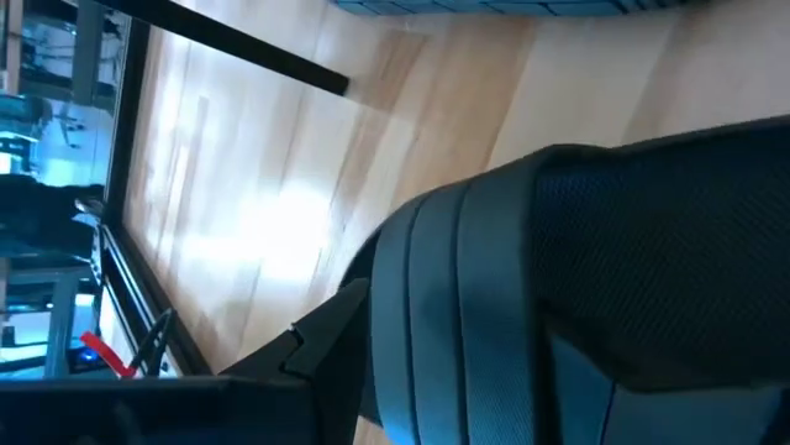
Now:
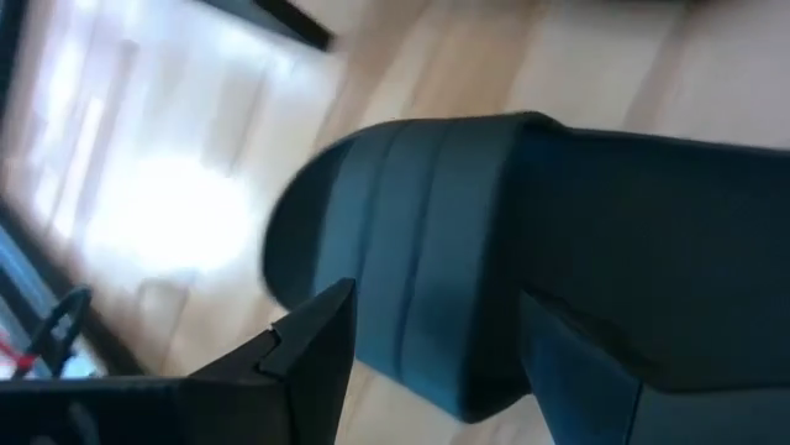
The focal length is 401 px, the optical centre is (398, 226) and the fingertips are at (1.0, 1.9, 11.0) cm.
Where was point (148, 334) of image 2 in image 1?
[222, 346]
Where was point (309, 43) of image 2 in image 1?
[328, 90]
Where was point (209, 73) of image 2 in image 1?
[259, 117]
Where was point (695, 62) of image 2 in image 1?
[697, 65]
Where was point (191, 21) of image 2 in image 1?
[245, 76]
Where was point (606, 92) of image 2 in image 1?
[604, 105]
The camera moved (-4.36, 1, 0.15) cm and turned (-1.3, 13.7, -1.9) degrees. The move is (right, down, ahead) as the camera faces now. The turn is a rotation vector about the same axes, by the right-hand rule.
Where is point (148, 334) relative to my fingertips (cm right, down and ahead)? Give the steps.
Match in image 1: (222, 346)
Lens distortion: small
With the camera's turn undone = (222, 346) rotated by (1.3, -13.7, 1.9) degrees = (89, 345)
Disparity in x = 89 − 148 = -59 px
Pixels from centre = 89 − 398 = -309 px
Depth = (focal length × move right − pixels from centre × move ahead) ÷ disparity = (401 × (-4.36) − (-309) × 0.15) ÷ (-59) = (-1748.36 − (-46.35)) ÷ (-59) = -1702.01 ÷ (-59) = 28.8 cm
Right of the camera ≈ -18.2 cm
Down from the camera ≈ 7.8 cm
From the fingertips = (right, down, depth) − fingertips = (-18.2, 7.8, 28.8) − (1.0, 1.9, 11.0) = (-19.2, 5.9, 17.8) cm
Between the fingers? no
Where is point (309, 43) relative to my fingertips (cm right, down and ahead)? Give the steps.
Match in image 1: (328, 90)
Lens distortion: small
With the camera's turn undone = (328, 90) rotated by (1.3, -13.7, 1.9) degrees = (227, 65)
Disparity in x = 227 − 309 = -82 px
Pixels from centre = 227 − 398 = -171 px
Depth = (focal length × move right − pixels from centre × move ahead) ÷ disparity = (401 × (-4.36) − (-171) × 0.15) ÷ (-82) = (-1748.36 − (-25.65)) ÷ (-82) = -1722.71 ÷ (-82) = 21.0 cm
Right of the camera = (x − centre x) × depth ÷ focal length = (309 − 398) × 21.0 ÷ 401 = -4.7 cm
Down from the camera = (y − centre y) × depth ÷ focal length = (43 − 226) × 21.0 ÷ 401 = -9.6 cm
From the fingertips = (right, down, depth) − fingertips = (-4.7, -9.6, 21.0) − (1.0, 1.9, 11.0) = (-5.7, -11.5, 10.0) cm
Between the fingers? no
